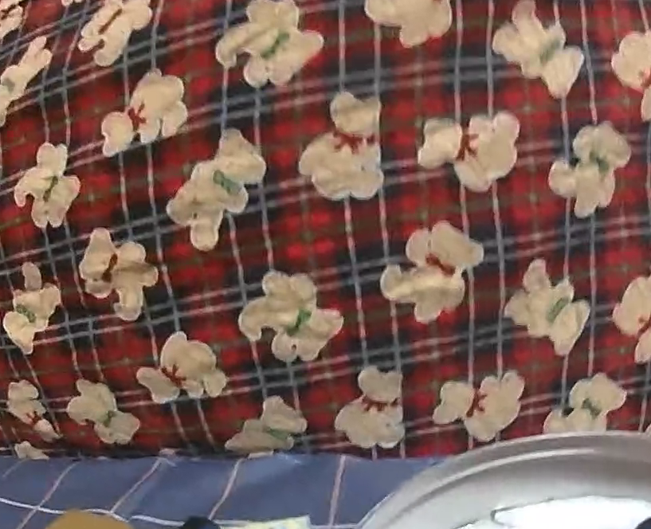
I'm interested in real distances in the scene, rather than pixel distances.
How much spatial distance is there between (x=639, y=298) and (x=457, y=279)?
0.16 m

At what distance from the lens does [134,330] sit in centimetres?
37.6

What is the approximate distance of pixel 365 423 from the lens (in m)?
0.38

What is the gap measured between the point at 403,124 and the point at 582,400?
272 millimetres

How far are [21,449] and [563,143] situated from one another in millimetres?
596

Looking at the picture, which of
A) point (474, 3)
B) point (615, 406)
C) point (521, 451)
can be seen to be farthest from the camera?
point (615, 406)

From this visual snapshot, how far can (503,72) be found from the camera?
328 millimetres

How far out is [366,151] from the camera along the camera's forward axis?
0.34m

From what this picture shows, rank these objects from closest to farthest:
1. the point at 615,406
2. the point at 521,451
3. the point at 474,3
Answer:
the point at 521,451 → the point at 474,3 → the point at 615,406

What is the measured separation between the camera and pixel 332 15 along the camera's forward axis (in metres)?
0.33

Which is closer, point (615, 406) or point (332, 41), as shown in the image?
point (332, 41)

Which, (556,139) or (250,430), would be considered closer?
(556,139)

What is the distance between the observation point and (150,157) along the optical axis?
1.153ft

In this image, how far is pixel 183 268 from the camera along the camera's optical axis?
364mm

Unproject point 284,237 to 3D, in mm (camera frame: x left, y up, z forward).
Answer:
(30, 20, 355)

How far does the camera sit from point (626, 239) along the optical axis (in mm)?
342

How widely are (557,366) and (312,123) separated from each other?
27.2 cm

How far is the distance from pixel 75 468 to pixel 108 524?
181 mm

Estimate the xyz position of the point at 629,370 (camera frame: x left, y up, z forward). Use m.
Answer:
(-0.260, -0.082, 0.353)

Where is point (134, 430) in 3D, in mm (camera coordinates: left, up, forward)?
(178, -137, 399)

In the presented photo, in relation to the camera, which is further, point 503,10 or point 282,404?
point 282,404

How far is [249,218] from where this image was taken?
35.4cm

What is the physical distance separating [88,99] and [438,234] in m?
0.30
